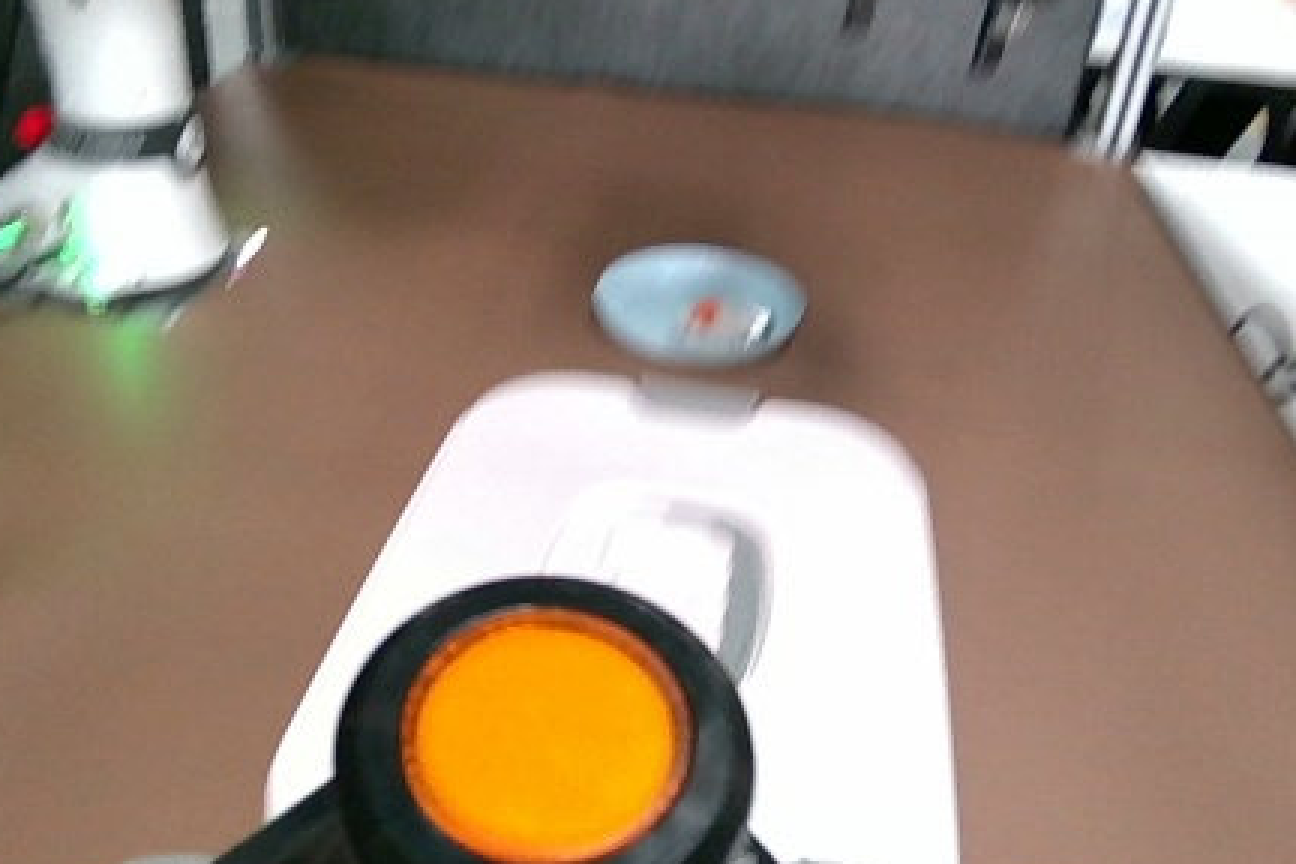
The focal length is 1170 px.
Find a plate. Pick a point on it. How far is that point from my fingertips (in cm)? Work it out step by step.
Where the fingertips would meet: pixel (534, 803), depth ≈ 16.4 cm
Plate: pixel (673, 301), depth ≈ 102.9 cm
Ahead = object depth - fingertip depth = 102.9 - 16.4 = 86.5 cm
Right of the fingertips ≈ 6.6 cm
Down from the fingertips ≈ -12.9 cm
Straight-line distance = √(ahead² + right² + down²) = √(86.5² + 6.6² + (-12.9)²) = 87.7 cm
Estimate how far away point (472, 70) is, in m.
1.648
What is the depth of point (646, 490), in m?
0.548
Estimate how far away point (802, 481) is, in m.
0.563
